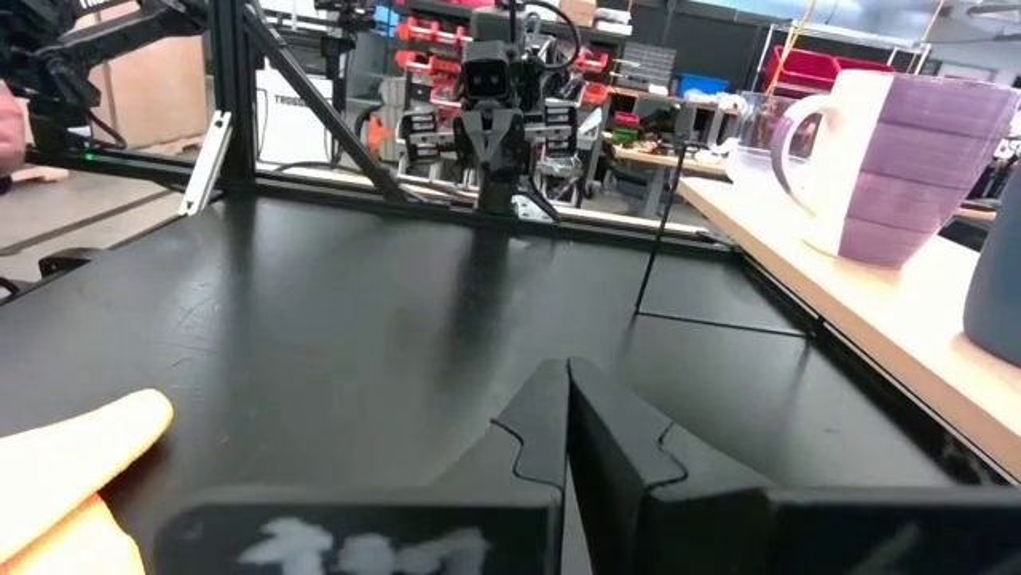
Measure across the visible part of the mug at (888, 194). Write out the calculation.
Actual size ≈ 10.7 cm
Edge pixels: (881, 266), (900, 74)
Size in the image = √((900 − 881)² + (266 − 74)²) = 193 px
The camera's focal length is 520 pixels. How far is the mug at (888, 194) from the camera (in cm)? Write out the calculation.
Distance = focal length × actual size / size in the image = 520 × 10.7 / 193 = 28.8 cm
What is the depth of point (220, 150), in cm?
66.1
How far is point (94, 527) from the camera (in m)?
0.228
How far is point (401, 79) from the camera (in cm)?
242.5
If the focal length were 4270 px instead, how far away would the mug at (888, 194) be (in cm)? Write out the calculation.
Distance = focal length × actual size / size in the image = 4270 × 10.7 / 193 = 236.7 cm
